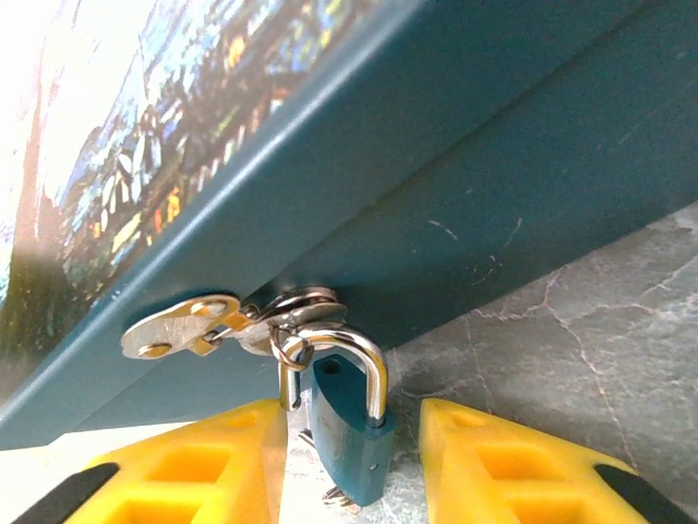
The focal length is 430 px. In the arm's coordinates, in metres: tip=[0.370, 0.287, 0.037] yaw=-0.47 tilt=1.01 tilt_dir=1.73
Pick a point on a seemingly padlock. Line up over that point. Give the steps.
Seemingly padlock: pixel (352, 420)
Going straight down, the gripper lands at: (355, 419)
Offset right in the picture ≈ 0.004 m
Offset up in the picture ≈ 0.000 m
Picture right, in the arm's axes = (cos(yaw), sin(yaw)) = (cos(-0.47), sin(-0.47)) = (0.892, -0.453)
Picture up, in the arm's axes = (-sin(yaw), cos(yaw)) = (0.453, 0.892)
Move = offset right × picture right + offset up × picture up = 0.004 × (0.892, -0.453) + 0.000 × (0.453, 0.892) = (0.004, -0.002) m
Goal = tip + move = (0.370, 0.287) + (0.004, -0.002) = (0.374, 0.285) m
Length of the move = √(0.004² + (-0.002)²) = 0.004 m
Lined up before the move (within 0.02 m)? 0.004 < 0.02, so yes
